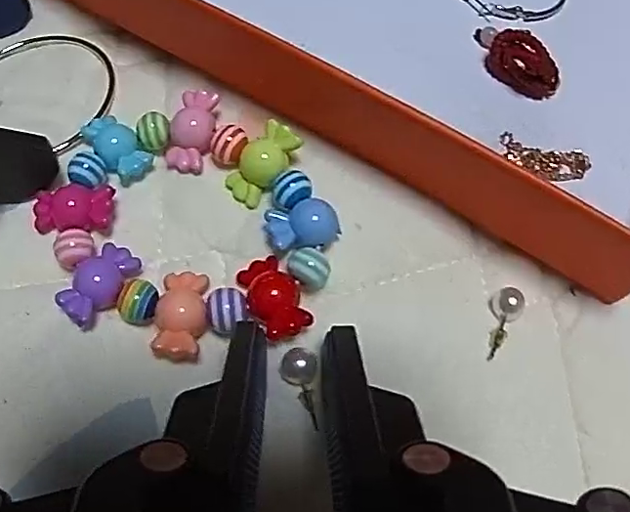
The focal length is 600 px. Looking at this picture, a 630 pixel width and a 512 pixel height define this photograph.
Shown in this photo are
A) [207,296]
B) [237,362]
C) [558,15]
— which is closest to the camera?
[237,362]

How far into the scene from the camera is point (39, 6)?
0.163 metres

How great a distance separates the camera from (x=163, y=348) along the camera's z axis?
0.122m

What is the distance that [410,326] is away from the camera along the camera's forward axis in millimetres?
132

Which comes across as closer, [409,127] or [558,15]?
[409,127]

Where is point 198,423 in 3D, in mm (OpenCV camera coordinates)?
(-18, 27, 91)

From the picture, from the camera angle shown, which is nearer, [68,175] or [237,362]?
[237,362]

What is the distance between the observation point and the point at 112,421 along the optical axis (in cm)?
11.8

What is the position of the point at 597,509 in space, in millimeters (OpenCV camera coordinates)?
(38, 36, 70)

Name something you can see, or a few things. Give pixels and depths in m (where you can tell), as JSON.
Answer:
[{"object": "candy bracelet", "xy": [189, 221]}, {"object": "pearl stud", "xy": [299, 367], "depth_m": 0.126}]

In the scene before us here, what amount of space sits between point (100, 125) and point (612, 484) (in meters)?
0.151

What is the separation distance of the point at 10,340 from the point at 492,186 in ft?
0.366

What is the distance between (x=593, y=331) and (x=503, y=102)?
0.221ft

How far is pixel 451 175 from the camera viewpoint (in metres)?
0.129

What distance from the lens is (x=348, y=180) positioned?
0.144 meters

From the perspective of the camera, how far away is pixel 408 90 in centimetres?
15.6

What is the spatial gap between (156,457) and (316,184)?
8.2 cm

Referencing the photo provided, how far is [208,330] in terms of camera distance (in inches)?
5.04
